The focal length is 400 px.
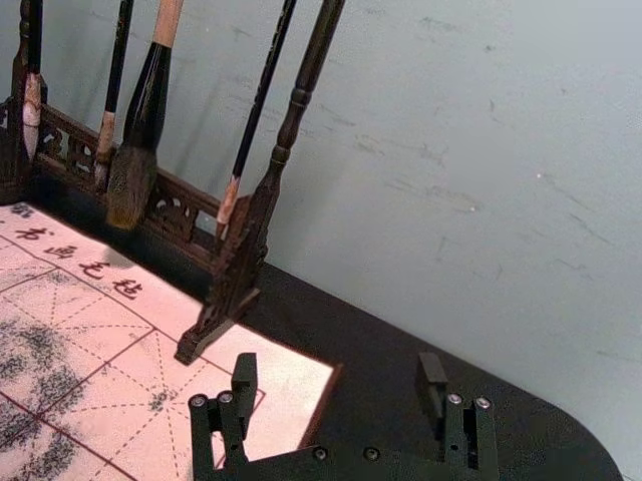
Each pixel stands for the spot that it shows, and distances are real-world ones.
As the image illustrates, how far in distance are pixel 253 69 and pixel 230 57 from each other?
0.091ft

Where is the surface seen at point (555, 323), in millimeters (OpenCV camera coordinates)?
(233, 81, 386)

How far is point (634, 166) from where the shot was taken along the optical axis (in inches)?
12.79

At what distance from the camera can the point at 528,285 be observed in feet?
1.251

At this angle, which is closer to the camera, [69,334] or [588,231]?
[69,334]

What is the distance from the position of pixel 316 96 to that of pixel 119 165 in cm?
19.2

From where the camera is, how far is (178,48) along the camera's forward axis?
1.345 ft

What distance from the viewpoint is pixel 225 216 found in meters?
0.285

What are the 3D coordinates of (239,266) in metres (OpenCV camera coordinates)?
(-0.058, 0.019, 0.289)

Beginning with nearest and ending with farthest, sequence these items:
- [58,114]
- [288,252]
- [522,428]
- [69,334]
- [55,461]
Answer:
[55,461]
[69,334]
[58,114]
[522,428]
[288,252]

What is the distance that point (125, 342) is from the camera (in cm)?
28.6

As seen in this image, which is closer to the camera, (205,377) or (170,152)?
(205,377)

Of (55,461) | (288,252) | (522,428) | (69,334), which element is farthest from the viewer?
(288,252)

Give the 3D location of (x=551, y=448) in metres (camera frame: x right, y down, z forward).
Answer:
(0.209, 0.188, 0.352)

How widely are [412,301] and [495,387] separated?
119 millimetres

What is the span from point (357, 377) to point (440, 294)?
0.131m

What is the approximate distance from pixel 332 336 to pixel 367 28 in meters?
0.284

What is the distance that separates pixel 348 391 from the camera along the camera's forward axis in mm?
324

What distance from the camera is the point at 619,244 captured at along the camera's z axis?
347mm

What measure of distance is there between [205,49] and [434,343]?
1.287 ft

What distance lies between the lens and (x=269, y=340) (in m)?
0.343

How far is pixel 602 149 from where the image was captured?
328 mm

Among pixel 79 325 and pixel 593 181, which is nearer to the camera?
pixel 79 325
